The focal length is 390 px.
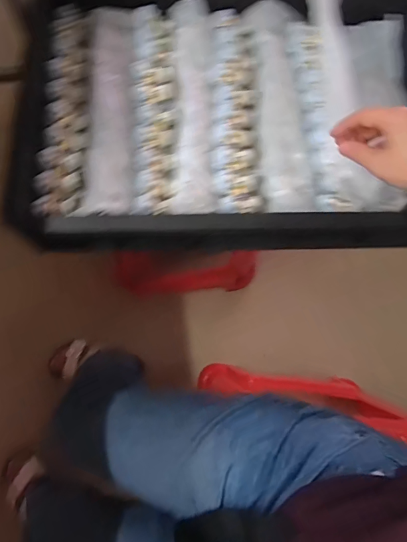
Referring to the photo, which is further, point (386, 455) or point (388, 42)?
point (388, 42)

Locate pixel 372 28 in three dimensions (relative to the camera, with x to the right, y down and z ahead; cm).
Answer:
(27.3, -39.5, 59.6)

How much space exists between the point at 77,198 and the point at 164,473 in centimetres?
34.5

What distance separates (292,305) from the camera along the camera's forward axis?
1.054 meters

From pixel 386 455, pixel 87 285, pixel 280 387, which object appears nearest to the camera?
pixel 386 455

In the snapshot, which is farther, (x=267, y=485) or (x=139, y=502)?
(x=139, y=502)

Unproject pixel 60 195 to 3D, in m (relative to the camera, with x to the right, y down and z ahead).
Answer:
(-0.189, -0.101, 0.487)

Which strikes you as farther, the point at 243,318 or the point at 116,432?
the point at 243,318

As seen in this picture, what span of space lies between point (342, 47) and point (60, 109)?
1.322ft

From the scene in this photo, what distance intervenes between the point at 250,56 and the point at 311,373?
2.655ft

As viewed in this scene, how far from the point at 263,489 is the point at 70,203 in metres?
0.385

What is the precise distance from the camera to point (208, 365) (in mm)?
1028

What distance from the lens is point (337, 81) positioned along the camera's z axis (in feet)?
1.714

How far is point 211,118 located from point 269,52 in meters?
0.145

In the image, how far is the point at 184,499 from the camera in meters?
0.469

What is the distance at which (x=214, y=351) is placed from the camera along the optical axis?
103.6 centimetres

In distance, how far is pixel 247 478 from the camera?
17.16 inches

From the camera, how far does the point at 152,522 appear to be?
50.7 centimetres

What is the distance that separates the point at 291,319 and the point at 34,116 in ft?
2.634

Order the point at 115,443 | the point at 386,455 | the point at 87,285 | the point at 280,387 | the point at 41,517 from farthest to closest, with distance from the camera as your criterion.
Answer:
the point at 87,285
the point at 280,387
the point at 41,517
the point at 115,443
the point at 386,455

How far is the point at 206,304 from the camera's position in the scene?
1.024 m

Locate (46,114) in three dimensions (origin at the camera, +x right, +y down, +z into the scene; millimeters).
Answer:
(-218, -218, 496)

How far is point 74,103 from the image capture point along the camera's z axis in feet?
1.654
